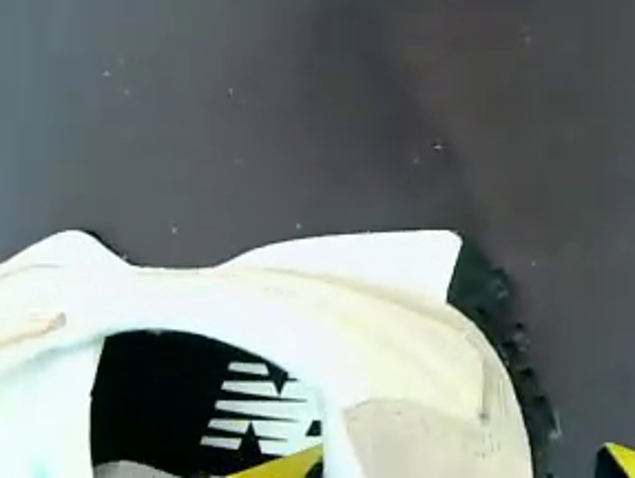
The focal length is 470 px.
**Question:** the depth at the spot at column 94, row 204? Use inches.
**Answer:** It's about 7.4 inches away.

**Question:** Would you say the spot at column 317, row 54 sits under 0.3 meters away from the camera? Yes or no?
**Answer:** Yes

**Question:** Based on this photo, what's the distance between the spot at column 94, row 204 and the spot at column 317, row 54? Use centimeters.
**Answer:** ~11.2 centimeters

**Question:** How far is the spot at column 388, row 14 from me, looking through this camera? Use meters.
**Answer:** It's about 0.153 meters away.

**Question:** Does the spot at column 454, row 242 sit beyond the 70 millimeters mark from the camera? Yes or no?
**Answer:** Yes

